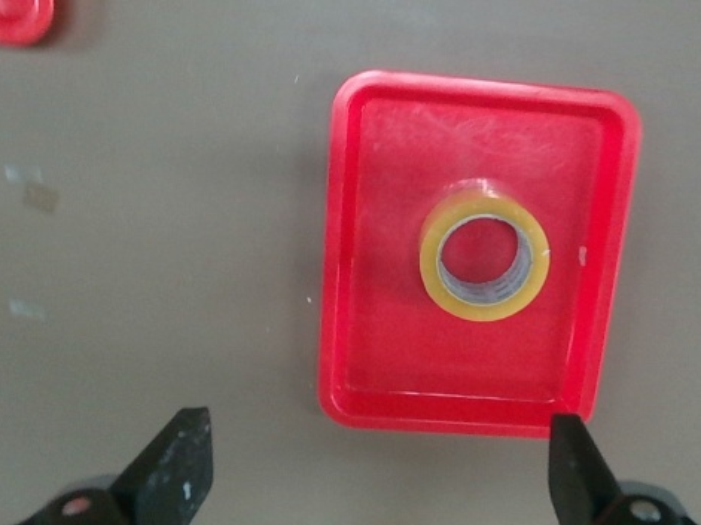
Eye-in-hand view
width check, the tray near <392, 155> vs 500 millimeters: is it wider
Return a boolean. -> False
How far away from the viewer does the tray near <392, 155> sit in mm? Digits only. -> 522
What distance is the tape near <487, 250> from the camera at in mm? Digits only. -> 546
